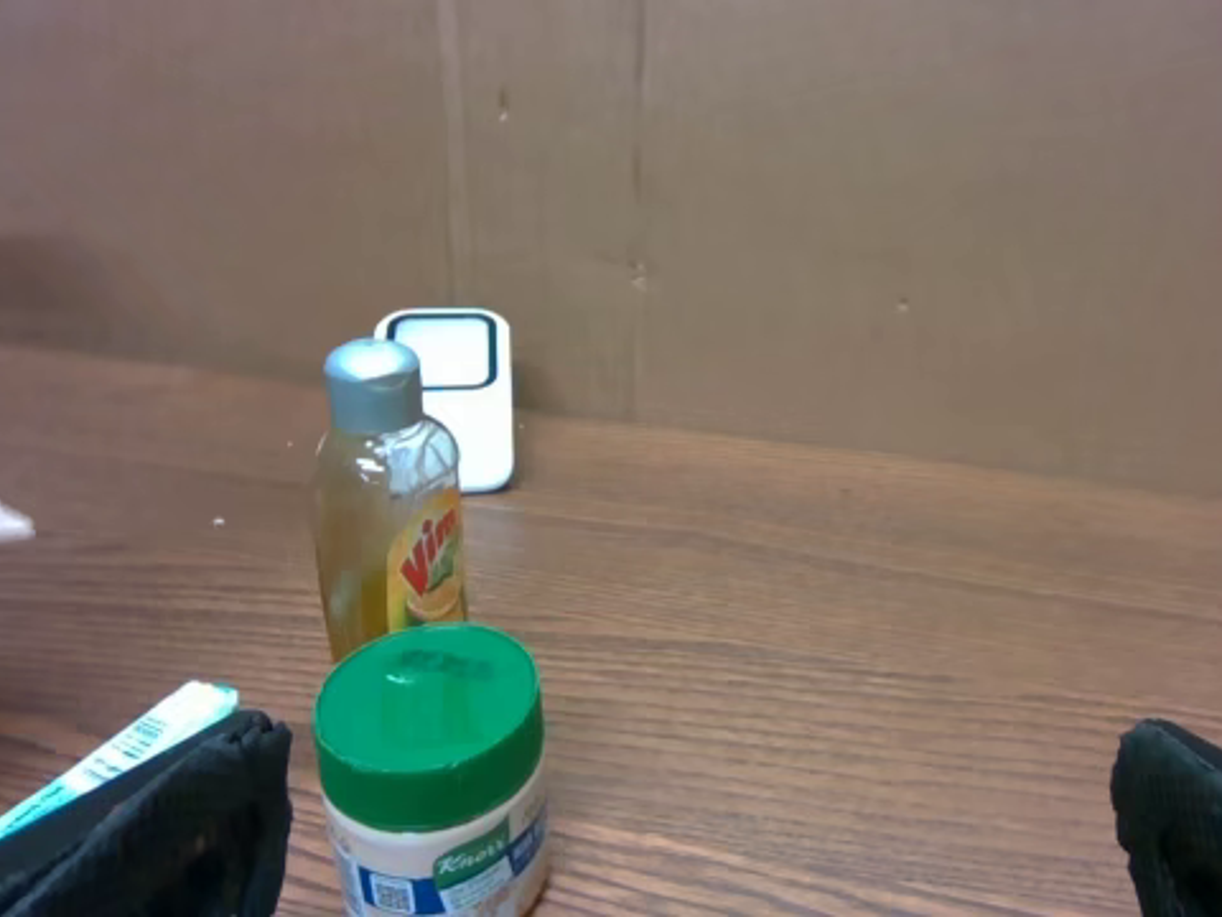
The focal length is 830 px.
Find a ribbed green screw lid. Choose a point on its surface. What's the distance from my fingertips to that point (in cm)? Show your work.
Where the fingertips would meet: at (719, 758), depth ≈ 9.5 cm
Ribbed green screw lid: at (431, 729), depth ≈ 23.5 cm
Ahead = object depth − fingertip depth = 23.5 − 9.5 = 14.0 cm
Right of the fingertips ≈ -8.2 cm
Down from the fingertips ≈ 4.4 cm
Straight-line distance = √(ahead² + right² + down²) = √(14.0² + (-8.2)² + 4.4²) = 16.8 cm
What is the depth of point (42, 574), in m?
0.427
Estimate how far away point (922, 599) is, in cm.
45.3
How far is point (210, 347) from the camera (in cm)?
70.9
